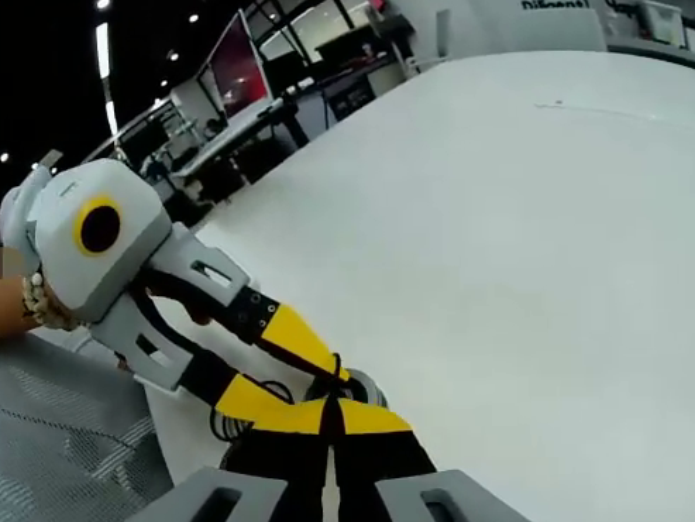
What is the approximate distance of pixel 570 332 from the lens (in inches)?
4.78

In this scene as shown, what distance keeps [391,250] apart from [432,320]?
0.255 feet

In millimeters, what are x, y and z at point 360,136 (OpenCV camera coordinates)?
(23, -212, 476)

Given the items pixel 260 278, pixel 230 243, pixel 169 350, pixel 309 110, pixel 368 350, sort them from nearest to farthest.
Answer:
pixel 169 350, pixel 368 350, pixel 260 278, pixel 230 243, pixel 309 110

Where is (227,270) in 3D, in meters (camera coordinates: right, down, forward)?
(-0.062, 0.005, 0.147)

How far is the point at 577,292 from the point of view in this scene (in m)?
0.133

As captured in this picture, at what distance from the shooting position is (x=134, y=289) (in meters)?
0.132

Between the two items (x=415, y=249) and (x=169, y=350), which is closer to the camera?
(x=169, y=350)

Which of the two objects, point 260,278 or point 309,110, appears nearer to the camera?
point 260,278

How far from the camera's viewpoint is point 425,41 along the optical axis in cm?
164.2

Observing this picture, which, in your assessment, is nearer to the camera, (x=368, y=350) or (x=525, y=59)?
(x=368, y=350)

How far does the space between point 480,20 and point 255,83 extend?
1.557m

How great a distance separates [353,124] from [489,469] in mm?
589

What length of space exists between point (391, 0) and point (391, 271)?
234.6 cm

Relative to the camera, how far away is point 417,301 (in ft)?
0.608

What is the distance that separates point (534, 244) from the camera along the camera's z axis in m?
0.171

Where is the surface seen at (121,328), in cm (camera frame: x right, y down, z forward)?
(-11.4, 3.6, 11.8)

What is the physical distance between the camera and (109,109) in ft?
8.603

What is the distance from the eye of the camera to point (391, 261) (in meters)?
0.223

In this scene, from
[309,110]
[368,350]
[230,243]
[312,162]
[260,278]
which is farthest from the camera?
[309,110]

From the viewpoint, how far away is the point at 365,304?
203 millimetres

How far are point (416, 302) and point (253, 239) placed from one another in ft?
0.795

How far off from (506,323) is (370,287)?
100 mm
